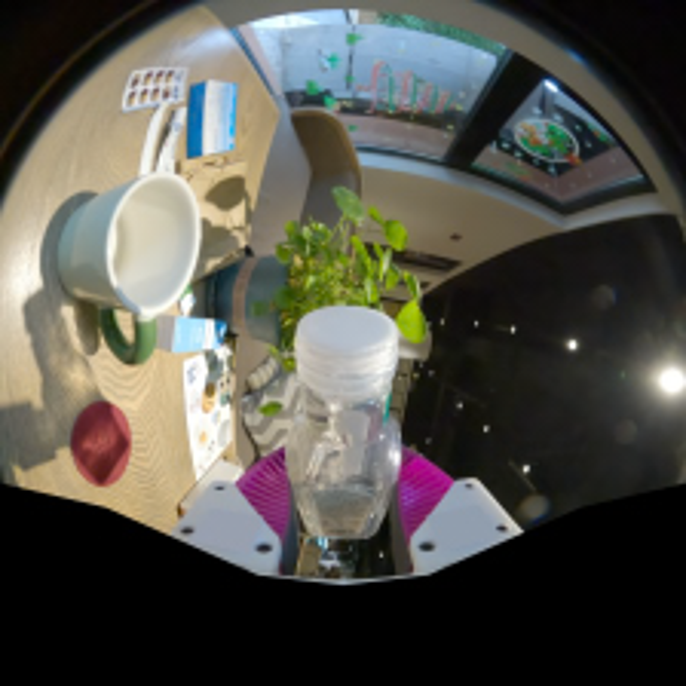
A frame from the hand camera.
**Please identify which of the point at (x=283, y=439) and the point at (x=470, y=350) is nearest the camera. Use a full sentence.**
When the point at (x=283, y=439) and the point at (x=470, y=350) are compared by distance to the camera, the closer is the point at (x=283, y=439).

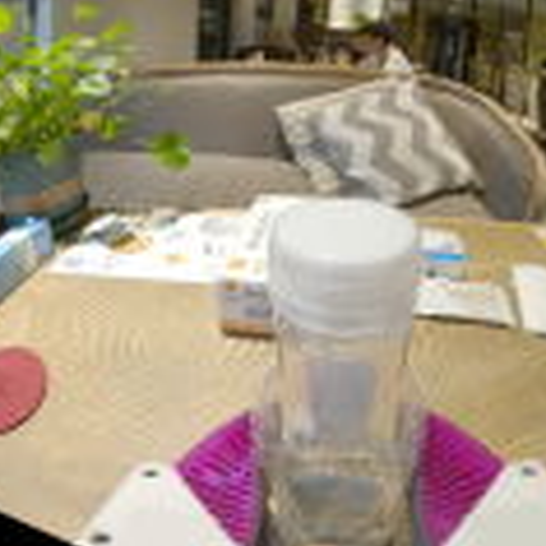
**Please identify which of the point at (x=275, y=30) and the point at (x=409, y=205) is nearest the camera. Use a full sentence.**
When the point at (x=275, y=30) and the point at (x=409, y=205) are compared by distance to the camera, the closer is the point at (x=409, y=205).

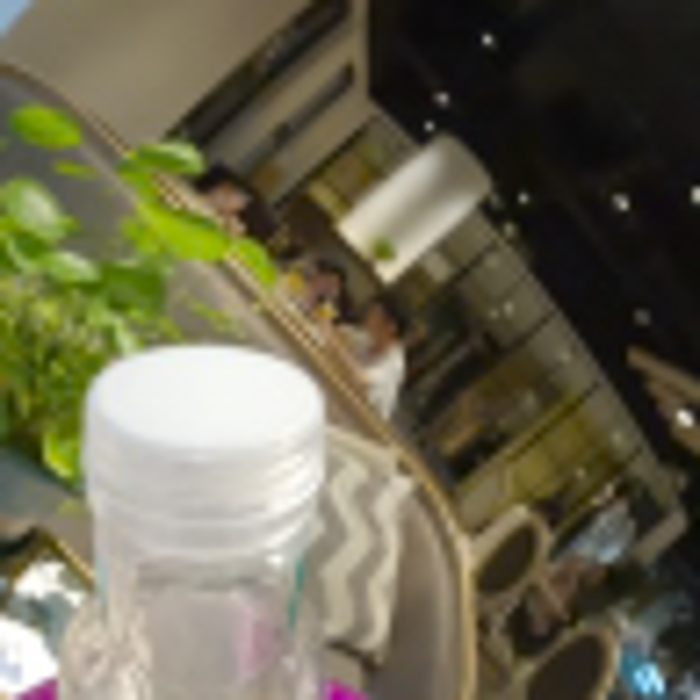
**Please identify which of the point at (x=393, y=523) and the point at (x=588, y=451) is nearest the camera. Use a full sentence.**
When the point at (x=393, y=523) and the point at (x=588, y=451) are compared by distance to the camera, the closer is the point at (x=393, y=523).

